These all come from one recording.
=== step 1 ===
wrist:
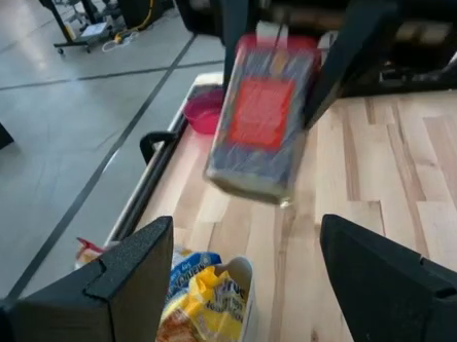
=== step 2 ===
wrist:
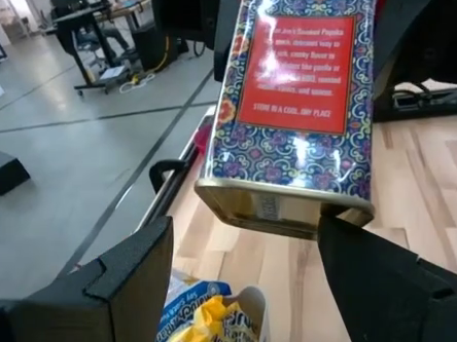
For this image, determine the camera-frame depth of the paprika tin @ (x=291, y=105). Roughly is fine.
9 centimetres
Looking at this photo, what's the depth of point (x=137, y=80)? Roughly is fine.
420 centimetres
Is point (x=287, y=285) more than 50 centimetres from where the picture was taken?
no
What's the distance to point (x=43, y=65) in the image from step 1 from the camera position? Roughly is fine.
391 centimetres
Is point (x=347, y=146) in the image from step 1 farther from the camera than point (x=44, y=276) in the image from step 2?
no
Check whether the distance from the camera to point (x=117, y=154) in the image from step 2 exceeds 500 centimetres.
no
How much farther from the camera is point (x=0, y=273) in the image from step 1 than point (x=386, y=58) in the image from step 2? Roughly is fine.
152 centimetres
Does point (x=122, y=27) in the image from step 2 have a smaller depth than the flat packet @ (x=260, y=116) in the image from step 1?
no
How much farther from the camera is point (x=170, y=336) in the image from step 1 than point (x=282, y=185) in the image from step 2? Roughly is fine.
19 centimetres
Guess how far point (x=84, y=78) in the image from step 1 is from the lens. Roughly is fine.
333 centimetres
